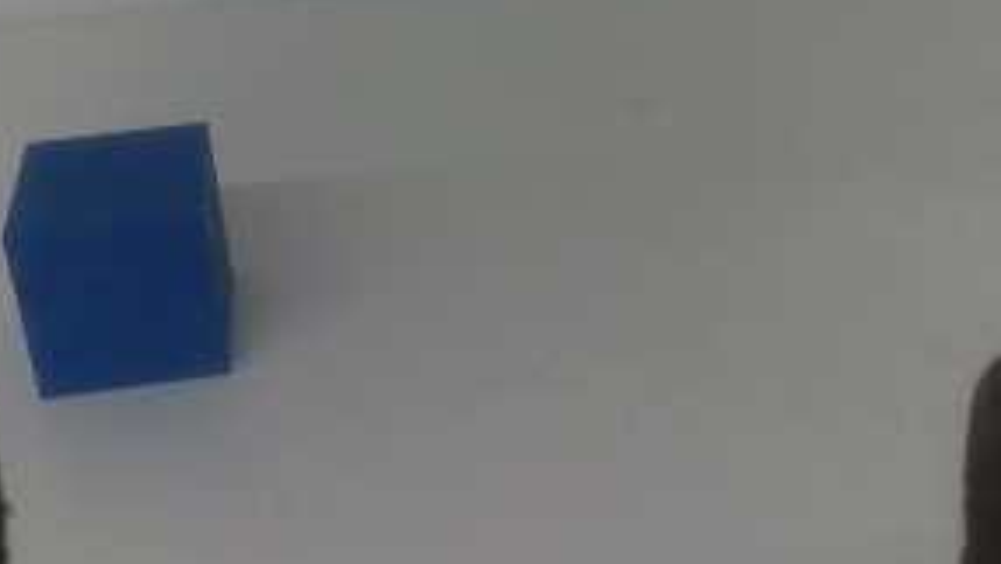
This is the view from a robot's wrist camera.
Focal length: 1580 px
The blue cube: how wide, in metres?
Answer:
Around 0.054 meters, I'd say.
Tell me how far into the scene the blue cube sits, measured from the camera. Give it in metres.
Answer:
The blue cube sits about 0.403 meters away.
